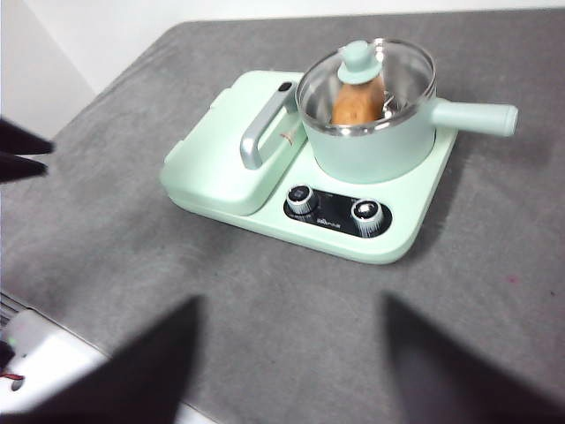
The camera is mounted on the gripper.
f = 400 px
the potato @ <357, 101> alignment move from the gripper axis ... 0.078 metres right; 0.024 metres up.
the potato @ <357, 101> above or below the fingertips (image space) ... Above.
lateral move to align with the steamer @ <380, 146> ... 0.098 metres right.
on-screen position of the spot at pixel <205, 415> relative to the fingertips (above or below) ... Below.
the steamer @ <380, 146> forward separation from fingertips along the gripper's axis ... 0.323 metres.
